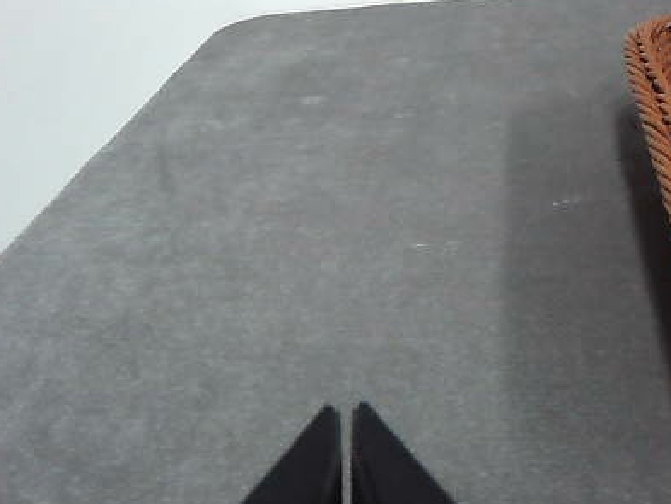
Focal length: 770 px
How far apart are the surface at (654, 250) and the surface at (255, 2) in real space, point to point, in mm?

Approximately 508 millimetres

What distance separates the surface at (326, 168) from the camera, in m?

Approximately 0.462 metres

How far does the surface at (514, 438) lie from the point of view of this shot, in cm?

Approximately 27.1 centimetres

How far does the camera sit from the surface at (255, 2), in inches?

Approximately 29.1 inches

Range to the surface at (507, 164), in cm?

Approximately 43.2 centimetres

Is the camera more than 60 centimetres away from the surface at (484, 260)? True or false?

False

